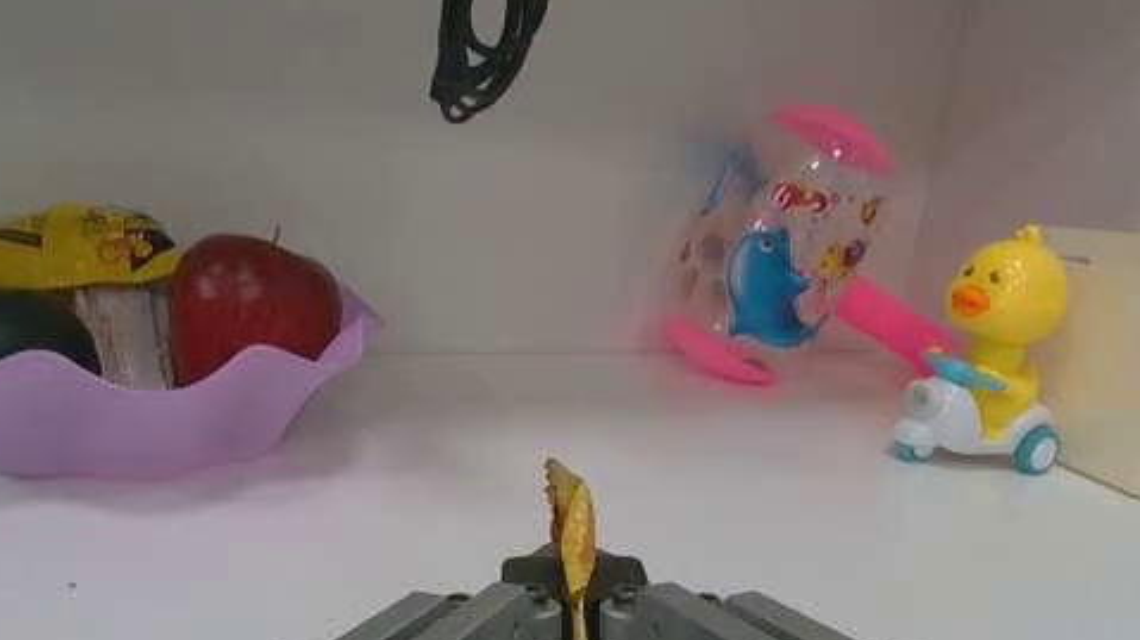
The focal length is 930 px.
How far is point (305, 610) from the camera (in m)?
0.290
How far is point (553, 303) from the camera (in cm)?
61.1
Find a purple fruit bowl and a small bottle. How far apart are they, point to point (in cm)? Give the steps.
Purple fruit bowl: pixel (34, 412), depth ≈ 32.4 cm
Small bottle: pixel (779, 234), depth ≈ 55.5 cm
Offset in the image plane ≈ 33.7 cm
Depth offset = 55.5 - 32.4 = 23.1 cm
Straight-line distance = sqrt(offset in the image plane^2 + depth offset^2) = sqrt(33.7^2 + 23.1^2) = 40.9 cm
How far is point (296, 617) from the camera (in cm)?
28.5
